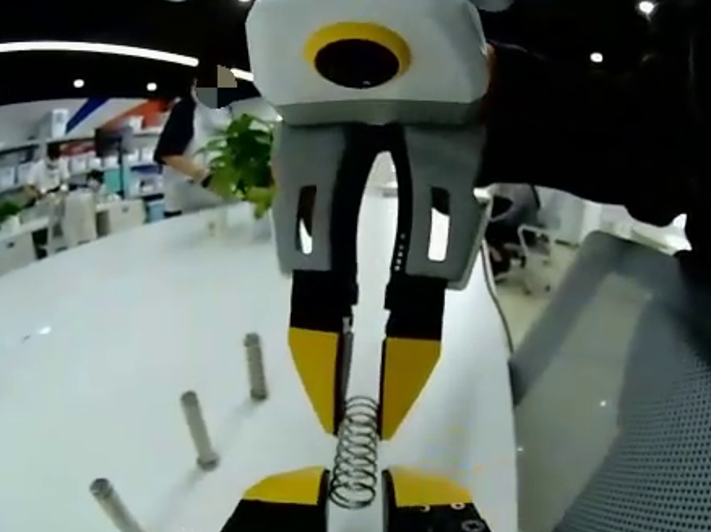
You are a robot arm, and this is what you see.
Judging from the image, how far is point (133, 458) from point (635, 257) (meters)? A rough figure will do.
0.42 meters

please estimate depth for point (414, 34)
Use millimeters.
The camera is 75 millimeters from point (414, 34).

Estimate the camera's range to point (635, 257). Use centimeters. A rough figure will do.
Around 22 centimeters.

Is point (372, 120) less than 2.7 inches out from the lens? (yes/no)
no

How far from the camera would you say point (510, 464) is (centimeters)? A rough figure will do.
Looks like 19 centimeters.

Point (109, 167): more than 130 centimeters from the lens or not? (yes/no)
yes

